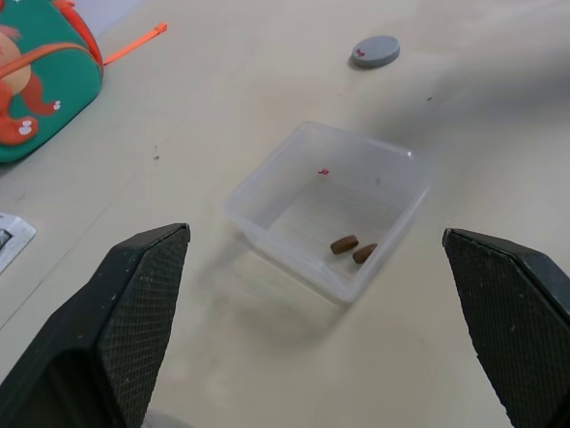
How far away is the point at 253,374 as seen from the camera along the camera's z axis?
22.4 centimetres

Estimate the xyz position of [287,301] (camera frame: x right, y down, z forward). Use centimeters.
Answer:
(0.2, 5.7, 24.6)

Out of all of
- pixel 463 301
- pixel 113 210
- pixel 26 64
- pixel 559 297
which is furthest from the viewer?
pixel 26 64

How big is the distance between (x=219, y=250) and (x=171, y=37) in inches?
18.70

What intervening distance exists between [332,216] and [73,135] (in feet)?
1.304

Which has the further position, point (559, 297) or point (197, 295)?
point (197, 295)

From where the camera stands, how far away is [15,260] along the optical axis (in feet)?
1.225

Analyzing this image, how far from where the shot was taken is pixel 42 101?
0.497 meters

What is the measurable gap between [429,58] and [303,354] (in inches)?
12.17

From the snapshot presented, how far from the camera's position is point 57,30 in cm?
51.1

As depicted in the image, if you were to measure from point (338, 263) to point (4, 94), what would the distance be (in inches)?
18.47

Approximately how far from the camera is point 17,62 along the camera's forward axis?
1.556ft

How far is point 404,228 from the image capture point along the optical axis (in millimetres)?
252

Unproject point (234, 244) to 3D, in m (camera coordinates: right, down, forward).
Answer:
(-0.038, 0.024, 0.294)

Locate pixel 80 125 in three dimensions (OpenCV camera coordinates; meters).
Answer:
(-0.274, -0.120, 0.516)

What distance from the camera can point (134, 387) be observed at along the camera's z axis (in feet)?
0.221

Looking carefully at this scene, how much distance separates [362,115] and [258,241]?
0.153m

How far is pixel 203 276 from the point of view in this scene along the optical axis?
0.928ft

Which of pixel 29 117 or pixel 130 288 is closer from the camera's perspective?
pixel 130 288

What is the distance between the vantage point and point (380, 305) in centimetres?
22.6

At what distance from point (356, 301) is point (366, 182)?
100 millimetres

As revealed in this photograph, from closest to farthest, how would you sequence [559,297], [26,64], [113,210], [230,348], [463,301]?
1. [559,297]
2. [463,301]
3. [230,348]
4. [113,210]
5. [26,64]

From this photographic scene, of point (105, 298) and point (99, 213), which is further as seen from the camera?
point (99, 213)
